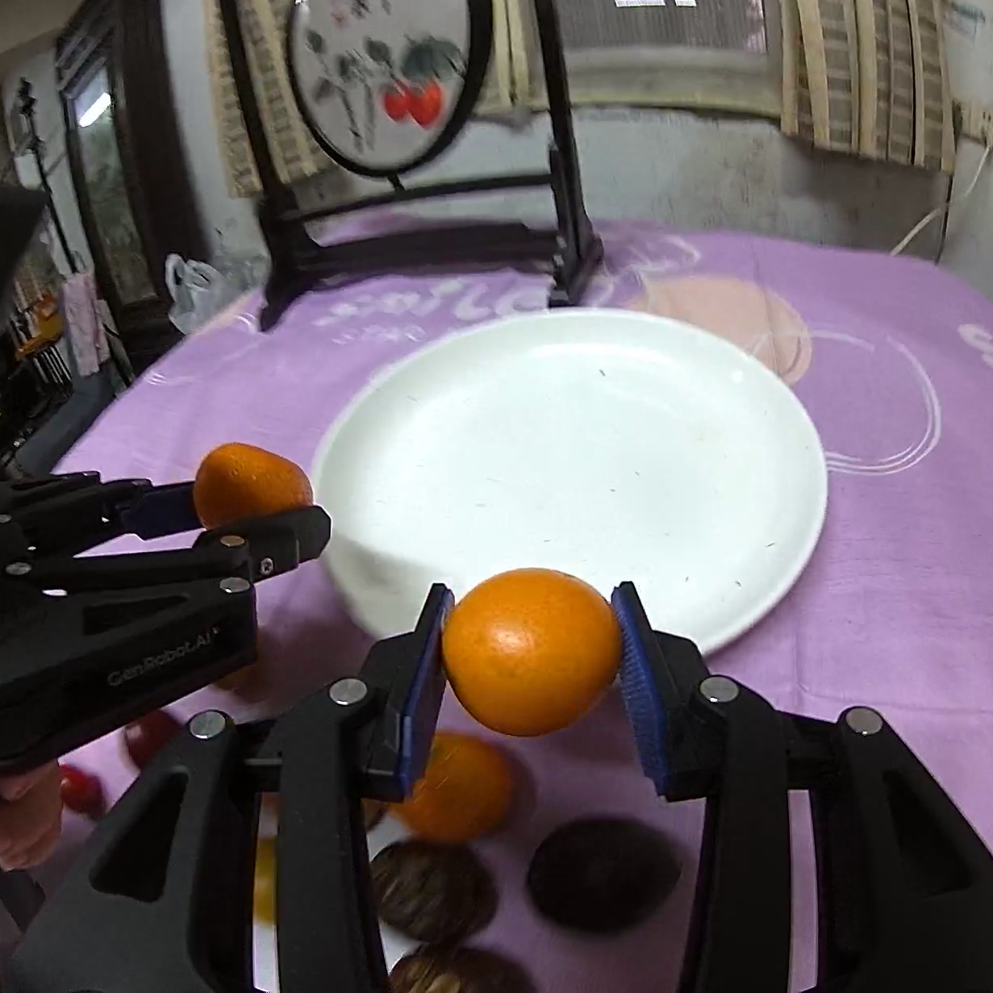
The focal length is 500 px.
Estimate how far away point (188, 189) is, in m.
1.098
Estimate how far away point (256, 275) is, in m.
1.263
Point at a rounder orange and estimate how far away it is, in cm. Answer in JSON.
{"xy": [531, 651], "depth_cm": 8.6}
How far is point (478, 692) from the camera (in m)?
0.087
